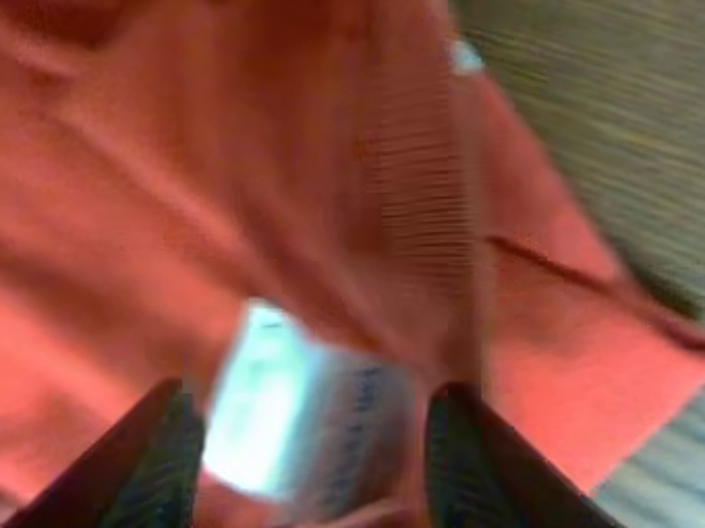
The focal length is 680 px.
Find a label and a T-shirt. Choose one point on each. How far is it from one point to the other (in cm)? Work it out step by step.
Label: at (272, 398), depth: about 12.3 cm
T-shirt: at (110, 170), depth: about 13.0 cm
Difference in the image plane: about 5.2 cm
Depth difference = 13.0 - 12.3 = 0.7 cm
Straight-line distance = sqrt(difference in the image plane^2 + depth difference^2) = sqrt(5.2^2 + 0.7^2) = 5.2 cm
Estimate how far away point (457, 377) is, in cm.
10.7
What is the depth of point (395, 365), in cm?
11.5
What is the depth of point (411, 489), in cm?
11.5
